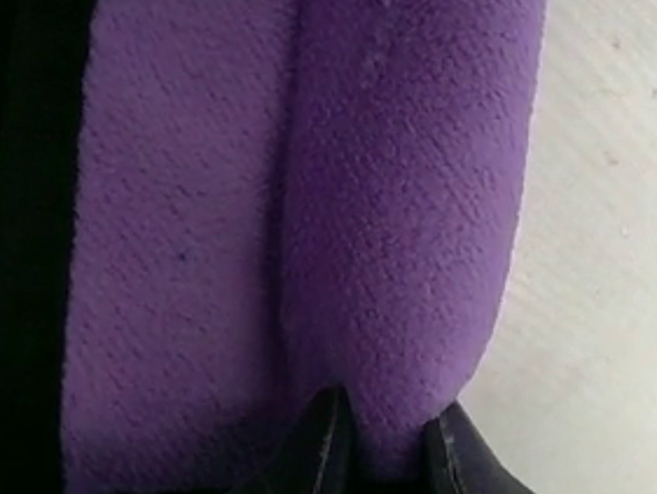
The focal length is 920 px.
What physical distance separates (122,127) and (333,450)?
0.067 m

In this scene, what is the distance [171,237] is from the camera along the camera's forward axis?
150 mm

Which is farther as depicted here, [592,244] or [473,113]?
[592,244]

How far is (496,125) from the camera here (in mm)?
134

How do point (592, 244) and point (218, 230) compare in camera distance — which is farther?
point (592, 244)

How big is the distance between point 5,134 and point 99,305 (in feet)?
0.100

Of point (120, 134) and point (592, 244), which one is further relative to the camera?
point (592, 244)

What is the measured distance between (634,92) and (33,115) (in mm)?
119

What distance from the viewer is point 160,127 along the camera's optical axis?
0.151 meters

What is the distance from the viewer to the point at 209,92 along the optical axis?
150 millimetres

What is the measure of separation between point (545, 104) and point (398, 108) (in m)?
0.062

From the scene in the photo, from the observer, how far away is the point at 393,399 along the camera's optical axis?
13.1 cm

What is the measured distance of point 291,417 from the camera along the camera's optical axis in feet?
0.488

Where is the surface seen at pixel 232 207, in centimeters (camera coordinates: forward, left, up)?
(15.0, 1.5, 0.6)

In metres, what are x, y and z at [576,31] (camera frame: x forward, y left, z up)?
(0.187, -0.051, 0.044)

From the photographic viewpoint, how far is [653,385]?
7.68 inches

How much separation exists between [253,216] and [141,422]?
0.038 meters

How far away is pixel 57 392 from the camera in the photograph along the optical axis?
15.0 cm

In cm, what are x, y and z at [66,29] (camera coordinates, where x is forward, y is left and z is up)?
(15.1, 4.1, 3.4)

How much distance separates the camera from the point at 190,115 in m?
0.151
